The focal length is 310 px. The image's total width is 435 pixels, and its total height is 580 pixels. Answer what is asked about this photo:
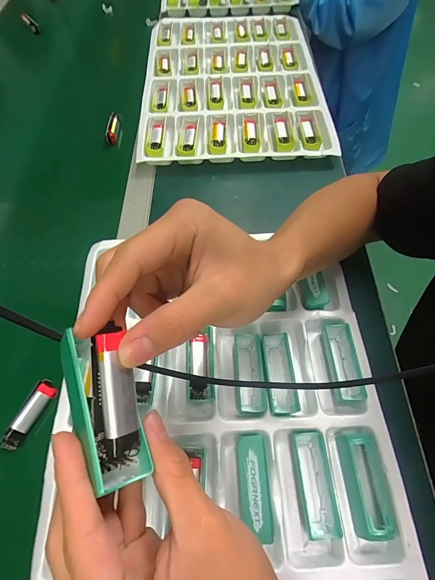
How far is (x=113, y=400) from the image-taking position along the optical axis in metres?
0.144

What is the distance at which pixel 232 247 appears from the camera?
0.172 metres

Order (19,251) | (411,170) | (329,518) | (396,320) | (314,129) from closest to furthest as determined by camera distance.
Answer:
1. (329,518)
2. (411,170)
3. (19,251)
4. (314,129)
5. (396,320)

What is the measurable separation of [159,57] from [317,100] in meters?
0.310

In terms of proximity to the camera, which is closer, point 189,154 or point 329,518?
point 329,518

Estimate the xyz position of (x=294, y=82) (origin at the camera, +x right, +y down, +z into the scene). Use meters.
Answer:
(0.137, -0.368, 0.555)

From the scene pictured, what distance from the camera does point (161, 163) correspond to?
1.572ft

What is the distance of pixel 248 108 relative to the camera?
522 mm

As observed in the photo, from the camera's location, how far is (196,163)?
1.571 ft

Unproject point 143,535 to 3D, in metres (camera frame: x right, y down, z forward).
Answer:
(-0.038, 0.127, 0.162)

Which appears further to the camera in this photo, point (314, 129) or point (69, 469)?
point (314, 129)

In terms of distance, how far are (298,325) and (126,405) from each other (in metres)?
0.247

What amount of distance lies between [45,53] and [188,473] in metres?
1.446

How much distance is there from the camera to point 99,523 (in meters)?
0.127

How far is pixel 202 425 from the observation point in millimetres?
301

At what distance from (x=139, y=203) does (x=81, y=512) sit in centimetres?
40.8

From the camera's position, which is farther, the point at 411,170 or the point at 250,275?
the point at 411,170

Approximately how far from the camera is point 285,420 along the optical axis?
30.1 centimetres

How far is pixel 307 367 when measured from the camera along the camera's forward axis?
335mm

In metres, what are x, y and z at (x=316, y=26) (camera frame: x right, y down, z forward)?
(0.193, -0.514, 0.609)

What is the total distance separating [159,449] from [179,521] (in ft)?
0.101

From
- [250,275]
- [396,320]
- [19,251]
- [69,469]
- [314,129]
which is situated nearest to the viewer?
[69,469]

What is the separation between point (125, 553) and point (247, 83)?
657 mm
